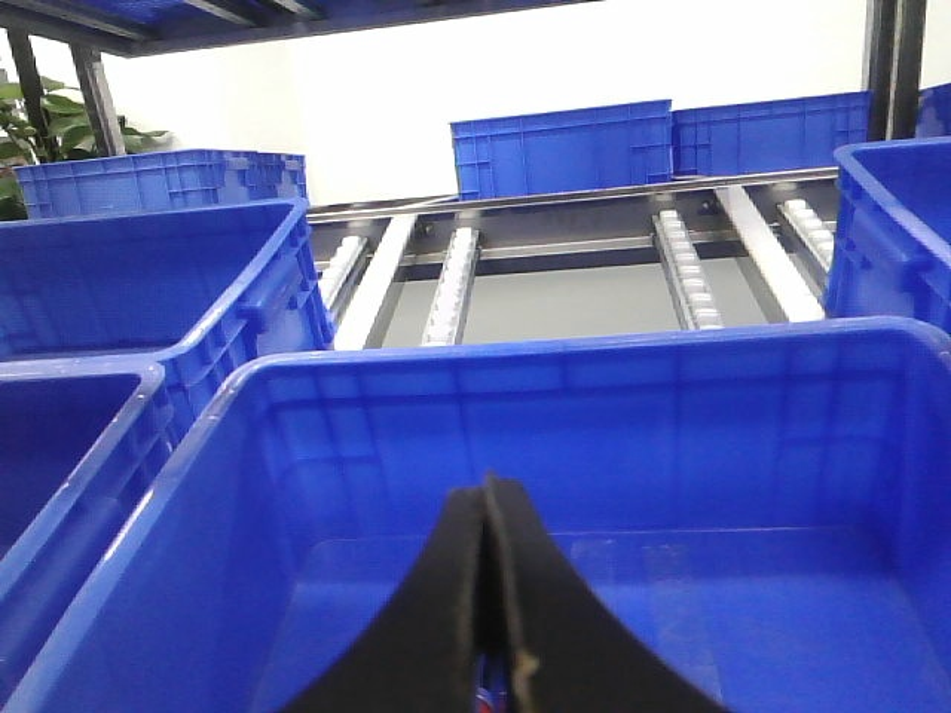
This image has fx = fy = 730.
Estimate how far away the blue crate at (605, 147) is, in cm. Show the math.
True size ≈ 42.2 cm
Edges: (457, 162), (669, 140)
Apparent size = √((669 − 457)² + (162 − 140)²) = 213 px
Distance = focal length × true size ÷ apparent size = 730 × 42.2 ÷ 213 = 144.6 cm
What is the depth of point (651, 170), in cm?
145.7
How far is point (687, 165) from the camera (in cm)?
177.6
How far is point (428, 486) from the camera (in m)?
0.523
